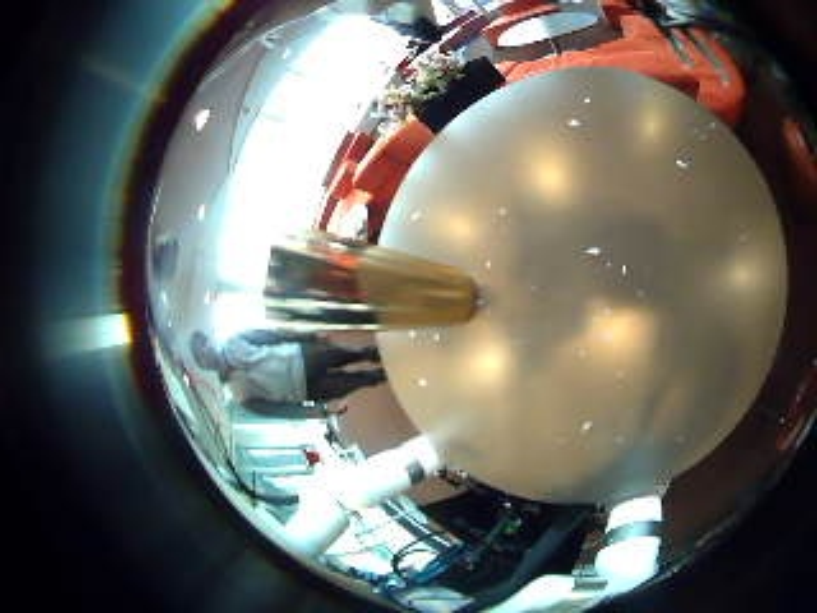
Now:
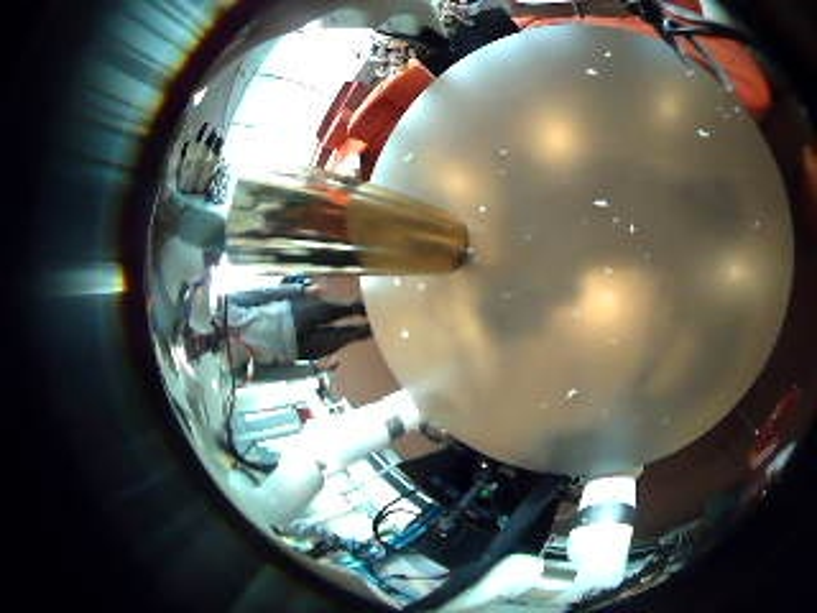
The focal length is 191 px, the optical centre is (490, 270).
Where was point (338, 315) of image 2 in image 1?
[349, 360]
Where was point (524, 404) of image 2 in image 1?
[543, 442]
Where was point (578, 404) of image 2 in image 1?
[594, 436]
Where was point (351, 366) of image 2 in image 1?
[361, 410]
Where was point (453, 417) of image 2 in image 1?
[473, 459]
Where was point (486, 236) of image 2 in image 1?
[492, 287]
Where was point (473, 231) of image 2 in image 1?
[480, 283]
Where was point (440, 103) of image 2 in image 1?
[440, 161]
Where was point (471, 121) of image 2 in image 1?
[470, 179]
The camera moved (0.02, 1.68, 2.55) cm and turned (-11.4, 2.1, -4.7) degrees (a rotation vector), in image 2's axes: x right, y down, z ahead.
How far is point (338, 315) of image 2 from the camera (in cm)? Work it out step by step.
Same point in image 1: (349, 360)
Lens distortion: too large to triangulate
Depth ≈ 94.7 cm
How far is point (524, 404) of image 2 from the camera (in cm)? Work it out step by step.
Same point in image 1: (543, 442)
Lens distortion: too large to triangulate
Depth ≈ 23.8 cm
